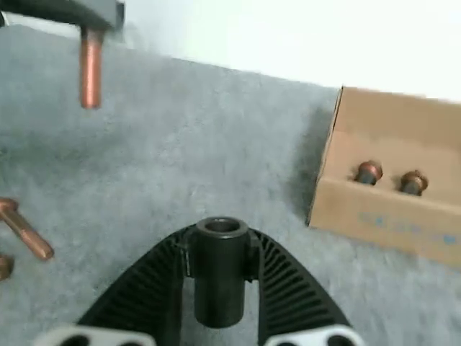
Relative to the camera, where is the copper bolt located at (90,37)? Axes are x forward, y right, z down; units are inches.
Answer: (5.6, -2.5, -2.3)
